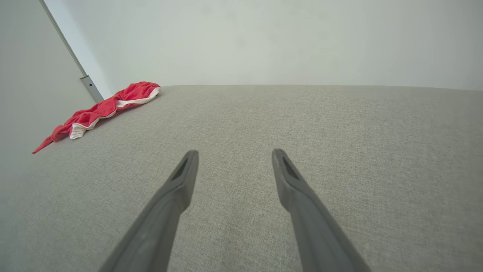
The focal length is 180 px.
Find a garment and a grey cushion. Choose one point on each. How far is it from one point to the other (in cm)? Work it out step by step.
Garment: pixel (143, 91), depth ≈ 44.9 cm
Grey cushion: pixel (381, 144), depth ≈ 19.4 cm
Offset across the image ≈ 41.4 cm
Depth offset = 44.9 − 19.4 = 25.5 cm
Distance = √(offset across the image² + depth offset²) = √(41.4² + 25.5²) = 48.6 cm
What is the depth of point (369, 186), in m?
0.160
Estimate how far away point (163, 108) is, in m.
0.390
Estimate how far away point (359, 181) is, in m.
0.165
